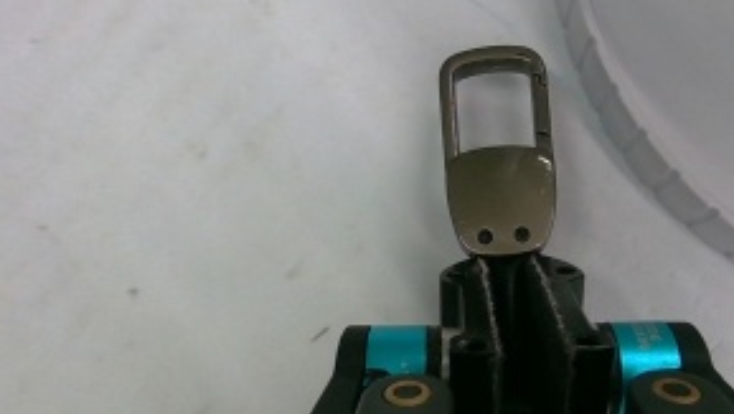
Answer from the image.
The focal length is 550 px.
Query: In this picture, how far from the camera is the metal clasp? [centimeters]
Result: 9.1 cm.
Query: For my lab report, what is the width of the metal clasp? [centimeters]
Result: 1.8 cm.
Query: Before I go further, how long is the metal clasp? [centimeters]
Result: 3.5 cm.
